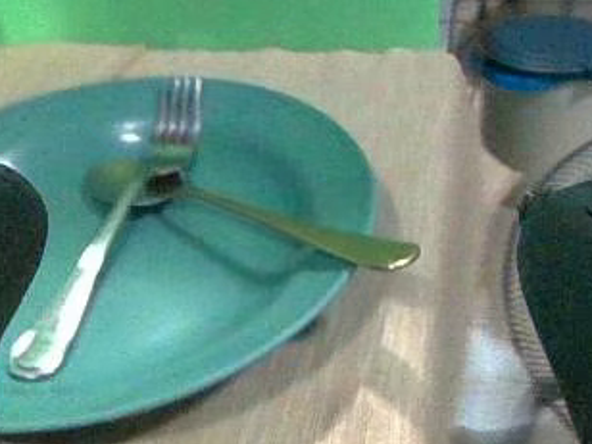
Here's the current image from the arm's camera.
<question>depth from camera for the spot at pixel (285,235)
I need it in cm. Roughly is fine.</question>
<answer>32 centimeters</answer>
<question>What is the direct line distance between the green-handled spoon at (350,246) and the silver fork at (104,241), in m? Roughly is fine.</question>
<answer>0.11 meters</answer>
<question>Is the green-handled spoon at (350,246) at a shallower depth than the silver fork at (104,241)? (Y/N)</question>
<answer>Y</answer>
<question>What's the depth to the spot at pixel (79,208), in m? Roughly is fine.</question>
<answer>0.37 meters</answer>
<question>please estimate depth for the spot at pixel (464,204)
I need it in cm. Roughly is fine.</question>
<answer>42 centimeters</answer>
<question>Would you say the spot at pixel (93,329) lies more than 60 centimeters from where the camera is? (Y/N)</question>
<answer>N</answer>
